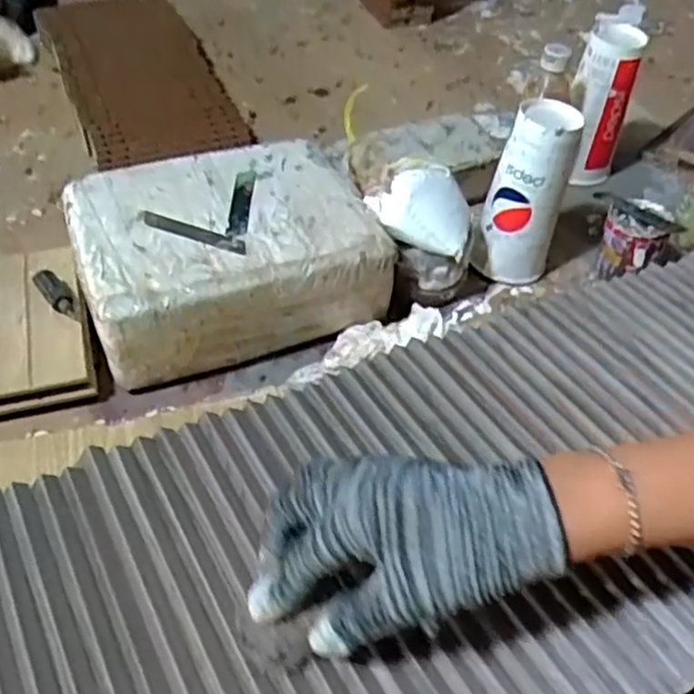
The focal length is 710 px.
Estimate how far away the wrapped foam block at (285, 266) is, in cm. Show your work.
Edge pixels: (91, 319), (393, 240)
Real size ≈ 29.7 cm
Size in the image = √((393 - 91)² + (319 - 240)²) = 312 px
Depth = focal length × real size / size in the image = 710 × 29.7 / 312 = 67.6 cm
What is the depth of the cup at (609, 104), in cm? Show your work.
Edge pixels: (623, 22), (575, 185)
Real size ≈ 20.3 cm
Size in the image = √((623 - 575)² + (185 - 22)²) = 170 px
Depth = focal length × real size / size in the image = 710 × 20.3 / 170 = 84.8 cm
